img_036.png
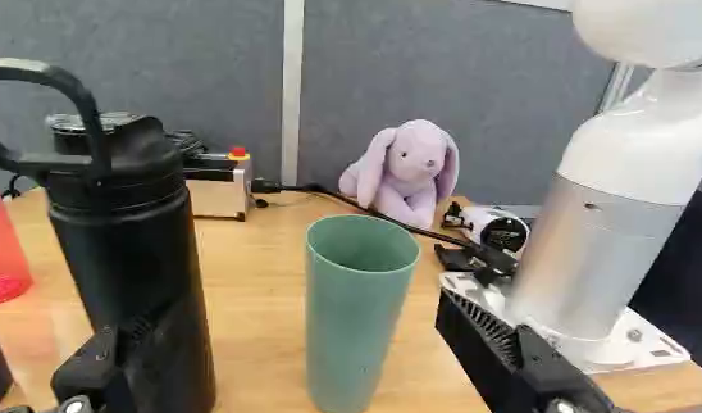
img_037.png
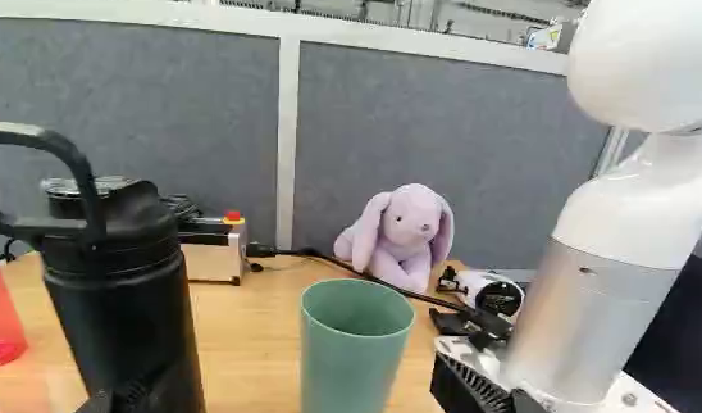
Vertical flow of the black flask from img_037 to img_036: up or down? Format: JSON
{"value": "up"}
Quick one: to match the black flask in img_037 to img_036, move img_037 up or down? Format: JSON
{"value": "up"}
